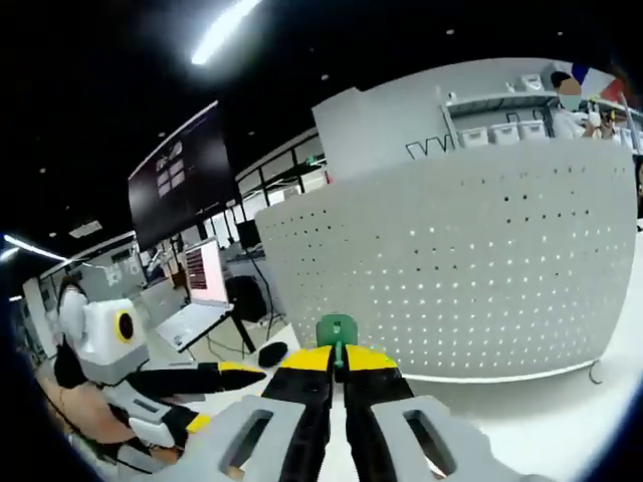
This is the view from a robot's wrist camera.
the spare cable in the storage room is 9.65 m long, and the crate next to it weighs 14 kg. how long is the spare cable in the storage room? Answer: the spare cable is 9.65 m long.
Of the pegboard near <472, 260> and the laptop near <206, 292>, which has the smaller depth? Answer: the pegboard
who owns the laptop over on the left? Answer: i can't tell who owns it from a photo.
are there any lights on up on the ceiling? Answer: yes, there are bright lights on up there.
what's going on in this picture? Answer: it's a wide-angle view of a workspace, with a gripper holding a small green object in front of a pale board full of holes, and a laptop, a big screen and another robot arm off to the left.
